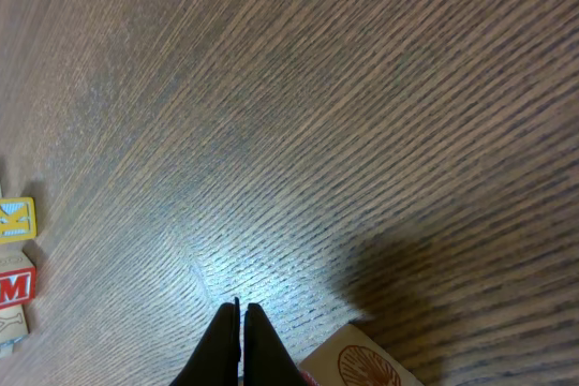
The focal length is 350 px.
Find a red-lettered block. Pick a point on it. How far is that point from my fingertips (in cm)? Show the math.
Where the fingertips would meet: pixel (241, 320), depth ≈ 9.5 cm
Red-lettered block: pixel (3, 269), depth ≈ 23.8 cm
Forward = object depth − fingertip depth = 23.8 − 9.5 = 14.3 cm
Right of the fingertips ≈ -16.5 cm
Down from the fingertips ≈ 1.9 cm
Total distance = √(forward² + right² + down²) = √(14.3² + (-16.5)² + 1.9²) = 21.9 cm
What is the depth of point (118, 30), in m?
0.172
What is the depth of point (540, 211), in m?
0.076
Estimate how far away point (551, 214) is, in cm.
7.5
